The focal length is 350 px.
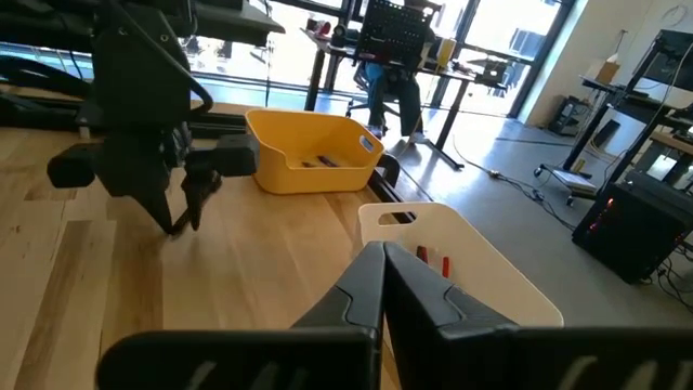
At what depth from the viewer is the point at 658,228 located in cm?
208.8

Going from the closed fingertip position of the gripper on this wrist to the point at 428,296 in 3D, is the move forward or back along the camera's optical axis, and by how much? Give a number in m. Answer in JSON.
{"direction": "back", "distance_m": 0.039}

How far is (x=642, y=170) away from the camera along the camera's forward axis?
266.9 centimetres

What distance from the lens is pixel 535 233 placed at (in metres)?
2.428

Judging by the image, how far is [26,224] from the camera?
0.343 meters

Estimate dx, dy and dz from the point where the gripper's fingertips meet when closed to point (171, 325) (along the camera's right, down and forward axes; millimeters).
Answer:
(-165, 91, 186)

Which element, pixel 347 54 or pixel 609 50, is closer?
pixel 347 54

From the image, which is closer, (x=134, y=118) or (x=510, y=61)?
(x=134, y=118)

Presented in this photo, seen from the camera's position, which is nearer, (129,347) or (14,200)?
(129,347)

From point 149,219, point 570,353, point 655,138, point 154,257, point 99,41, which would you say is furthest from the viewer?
point 655,138

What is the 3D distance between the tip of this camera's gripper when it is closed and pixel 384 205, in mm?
295

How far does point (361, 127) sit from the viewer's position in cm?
60.6

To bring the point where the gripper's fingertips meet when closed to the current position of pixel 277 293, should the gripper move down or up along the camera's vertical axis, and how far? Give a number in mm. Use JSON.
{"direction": "down", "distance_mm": 80}

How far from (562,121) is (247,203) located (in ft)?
19.375

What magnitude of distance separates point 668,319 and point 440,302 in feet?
8.809

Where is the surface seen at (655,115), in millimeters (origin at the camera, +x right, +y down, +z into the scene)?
(2243, -600, 2580)

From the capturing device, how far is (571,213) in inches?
113.67

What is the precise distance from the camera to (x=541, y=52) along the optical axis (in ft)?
15.800

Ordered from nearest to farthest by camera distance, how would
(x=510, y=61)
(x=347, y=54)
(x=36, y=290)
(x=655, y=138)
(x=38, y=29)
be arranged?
(x=36, y=290)
(x=38, y=29)
(x=347, y=54)
(x=655, y=138)
(x=510, y=61)

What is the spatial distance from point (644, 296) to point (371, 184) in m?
2.377

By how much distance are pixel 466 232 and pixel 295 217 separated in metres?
0.220

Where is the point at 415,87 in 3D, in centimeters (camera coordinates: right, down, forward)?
(51.5, -91.1, 293.5)

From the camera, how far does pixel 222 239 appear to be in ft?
1.307

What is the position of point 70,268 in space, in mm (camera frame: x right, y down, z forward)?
(-258, 66, 316)

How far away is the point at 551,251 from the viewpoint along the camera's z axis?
7.476 ft

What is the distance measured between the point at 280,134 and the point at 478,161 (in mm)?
3098

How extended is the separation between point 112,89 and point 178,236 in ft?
0.582
